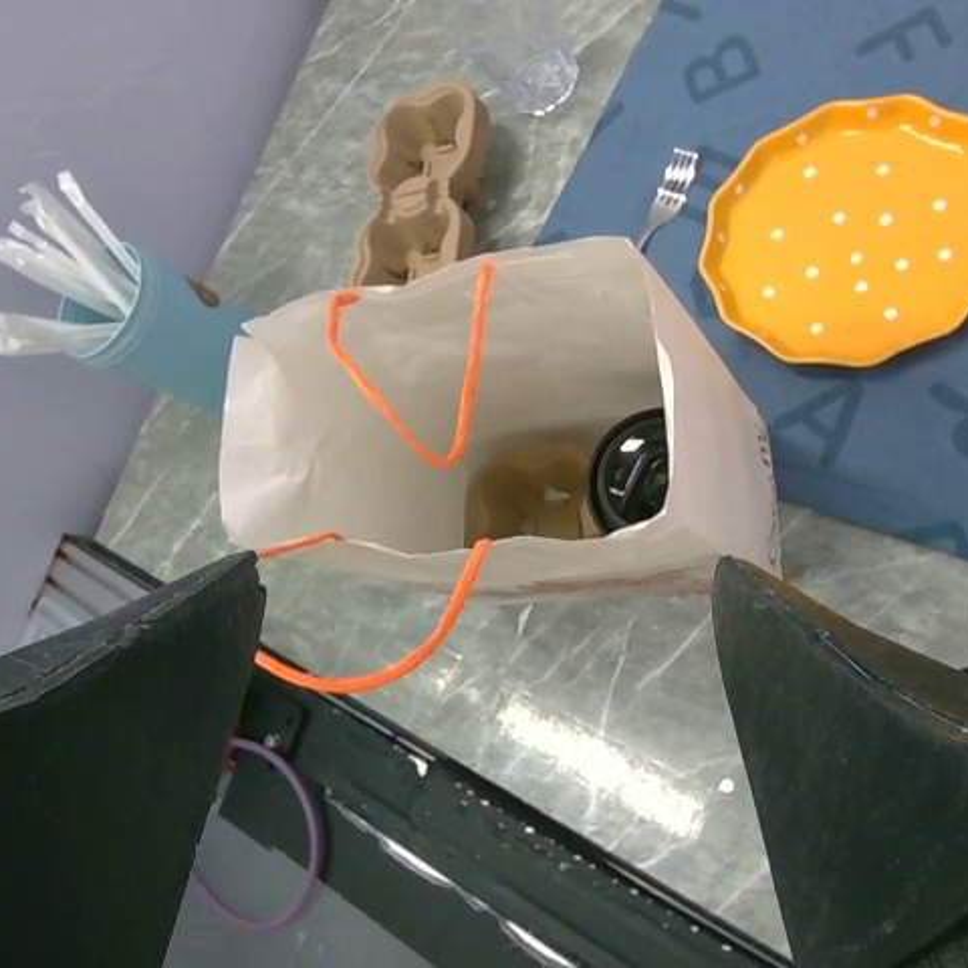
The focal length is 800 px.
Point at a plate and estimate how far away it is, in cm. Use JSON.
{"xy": [862, 226], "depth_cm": 53.2}
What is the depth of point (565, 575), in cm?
35.7
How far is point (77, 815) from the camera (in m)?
0.089
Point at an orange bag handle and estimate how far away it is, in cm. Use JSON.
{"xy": [470, 372], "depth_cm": 35.0}
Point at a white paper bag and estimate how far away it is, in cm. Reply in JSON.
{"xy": [591, 343], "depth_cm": 41.8}
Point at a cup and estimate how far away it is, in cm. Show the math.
Position in the image: (517, 39)
Endpoints: (478, 65), (565, 35)
Apparent span = √((565 - 478)² + (65 - 35)²) = 92 px
Actual span ≈ 8.0 cm
Depth = focal length · actual span / apparent span = 800 · 8.0 / 92 = 69.6 cm
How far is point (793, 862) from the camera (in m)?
0.107
